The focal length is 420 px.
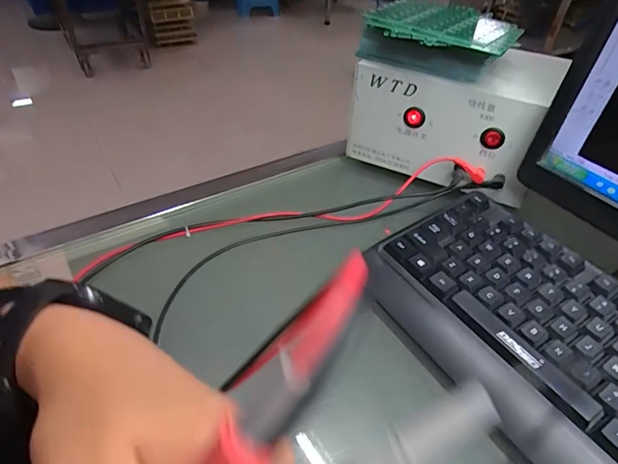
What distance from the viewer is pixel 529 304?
1.027 feet

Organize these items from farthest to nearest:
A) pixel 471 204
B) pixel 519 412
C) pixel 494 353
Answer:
pixel 471 204 > pixel 494 353 > pixel 519 412

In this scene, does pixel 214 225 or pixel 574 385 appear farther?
pixel 214 225

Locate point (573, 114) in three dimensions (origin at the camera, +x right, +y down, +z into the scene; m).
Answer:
(0.220, -0.098, 0.350)

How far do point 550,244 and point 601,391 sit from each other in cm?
13.0

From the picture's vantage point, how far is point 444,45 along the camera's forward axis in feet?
1.239

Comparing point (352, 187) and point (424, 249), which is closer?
point (424, 249)

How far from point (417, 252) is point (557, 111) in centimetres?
17.0

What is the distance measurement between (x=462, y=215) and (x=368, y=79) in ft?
0.569

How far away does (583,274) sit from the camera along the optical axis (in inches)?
13.09

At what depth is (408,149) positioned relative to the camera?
0.470 meters

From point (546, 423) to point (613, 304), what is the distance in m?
0.117

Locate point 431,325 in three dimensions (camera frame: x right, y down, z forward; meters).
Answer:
(0.090, 0.069, 0.311)

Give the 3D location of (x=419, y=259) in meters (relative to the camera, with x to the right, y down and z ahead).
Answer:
(0.092, 0.023, 0.351)

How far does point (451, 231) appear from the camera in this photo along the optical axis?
0.376 meters

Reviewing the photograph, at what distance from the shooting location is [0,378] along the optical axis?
0.524 feet

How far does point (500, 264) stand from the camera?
344 mm

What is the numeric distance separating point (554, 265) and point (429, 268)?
3.92 inches

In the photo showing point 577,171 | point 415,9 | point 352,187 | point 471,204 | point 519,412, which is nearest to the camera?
point 519,412

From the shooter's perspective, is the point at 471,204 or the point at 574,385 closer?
the point at 574,385

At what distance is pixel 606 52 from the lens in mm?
320

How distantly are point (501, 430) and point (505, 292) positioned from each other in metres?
0.105

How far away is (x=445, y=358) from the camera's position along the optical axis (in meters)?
0.296
